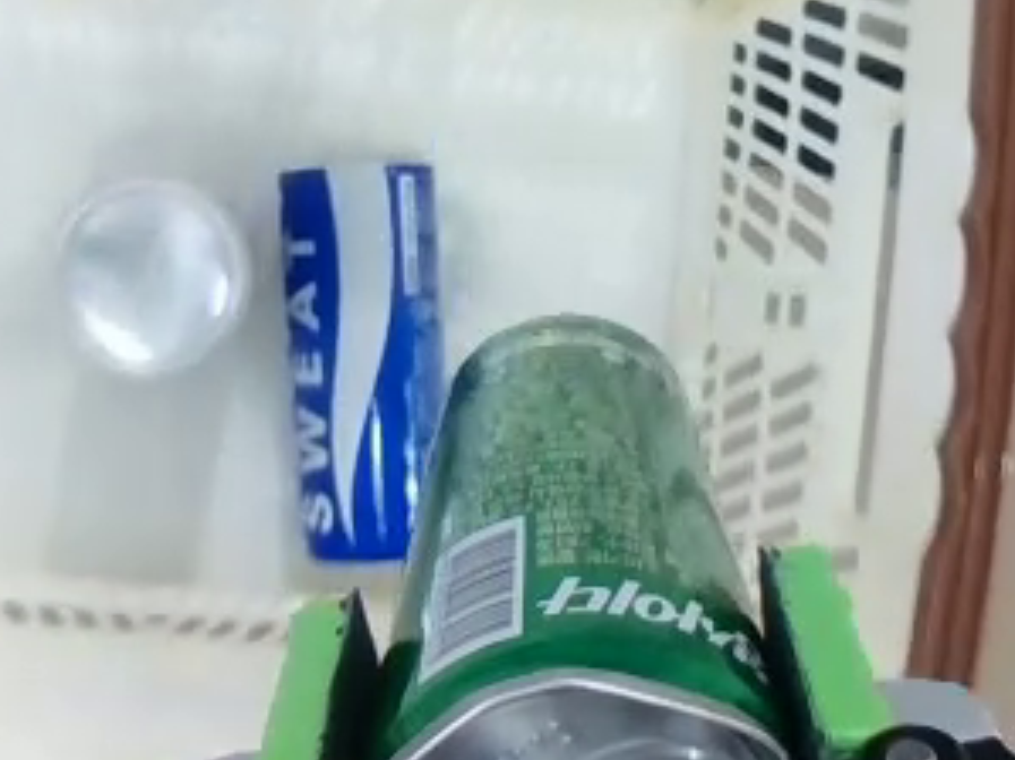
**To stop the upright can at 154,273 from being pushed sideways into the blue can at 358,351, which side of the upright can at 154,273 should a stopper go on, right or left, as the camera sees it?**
right

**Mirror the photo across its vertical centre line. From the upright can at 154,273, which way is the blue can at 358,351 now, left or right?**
left

